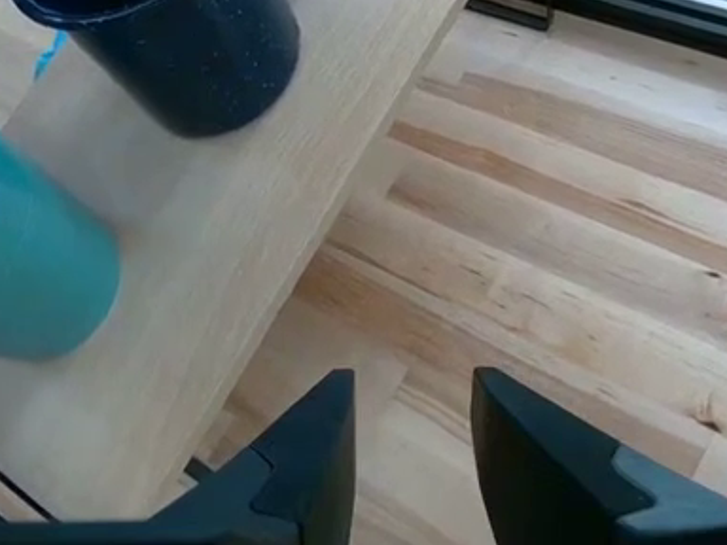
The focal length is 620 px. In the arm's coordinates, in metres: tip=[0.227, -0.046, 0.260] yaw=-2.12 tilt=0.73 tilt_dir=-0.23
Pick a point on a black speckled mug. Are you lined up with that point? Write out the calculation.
Black speckled mug: at (175, 12)
Spot straight below the gripper: (507, 464)
Offset right in the image ≈ -0.093 m
Offset up in the image ≈ 0.145 m
Image right, in the arm's axes = (cos(yaw), sin(yaw)) = (cos(-2.12), sin(-2.12)) = (-0.522, -0.853)
Image up, in the arm's axes = (-sin(yaw), cos(yaw)) = (0.853, -0.522)
Move = offset right × image right + offset up × image up = -0.093 × (-0.522, -0.853) + 0.145 × (0.853, -0.522) = (0.172, 0.004) m
Target = tip + move = (0.227, -0.046) + (0.172, 0.004) = (0.399, -0.042) m
Length of the move = √(0.172² + 0.004²) = 0.172 m
Lined up (within 0.02 m)? 0.172 ≥ 0.02, so no
